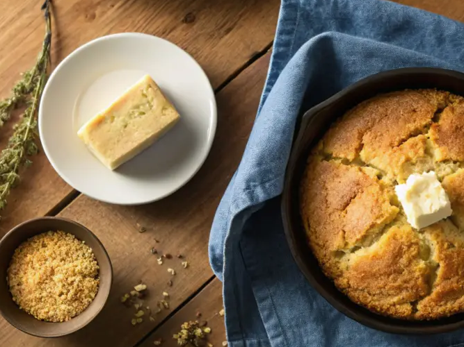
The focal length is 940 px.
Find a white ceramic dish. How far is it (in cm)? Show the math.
Pixel: (106, 85)
Edge pixels: (42, 108), (215, 125)
Apparent size = √((215 − 42)² + (125 − 108)²) = 174 px
True size ≈ 15.3 cm
Depth = focal length × true size ÷ apparent size = 940 × 15.3 ÷ 174 = 82.7 cm
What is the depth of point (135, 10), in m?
0.86
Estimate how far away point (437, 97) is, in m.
0.75
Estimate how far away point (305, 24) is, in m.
0.82
